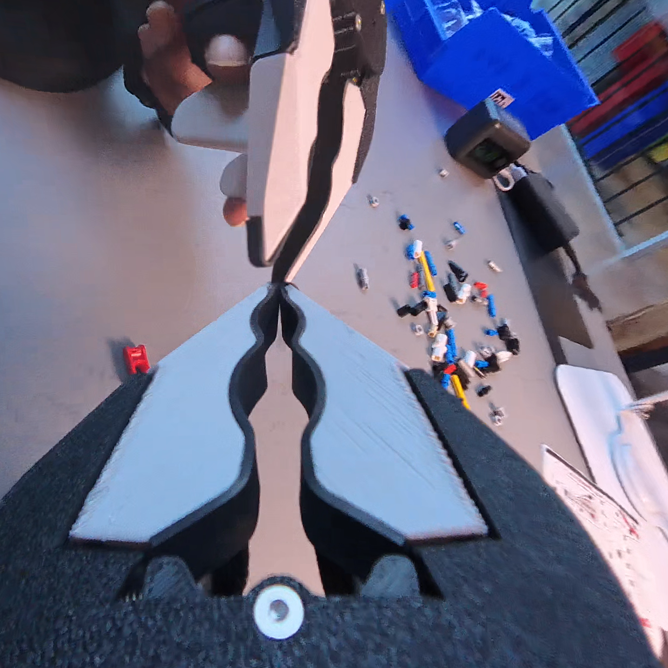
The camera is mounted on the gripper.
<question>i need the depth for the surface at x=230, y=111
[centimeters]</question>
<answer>approximately 15.3 cm</answer>
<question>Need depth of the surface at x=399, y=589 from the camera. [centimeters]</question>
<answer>approximately 5.9 cm</answer>
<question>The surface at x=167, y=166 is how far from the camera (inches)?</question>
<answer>approximately 9.7 in</answer>
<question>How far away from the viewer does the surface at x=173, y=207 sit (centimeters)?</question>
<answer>approximately 23.6 cm</answer>
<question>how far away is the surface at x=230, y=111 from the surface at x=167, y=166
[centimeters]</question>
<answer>approximately 11.2 cm</answer>
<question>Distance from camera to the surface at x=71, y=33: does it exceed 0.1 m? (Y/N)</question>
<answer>Y</answer>
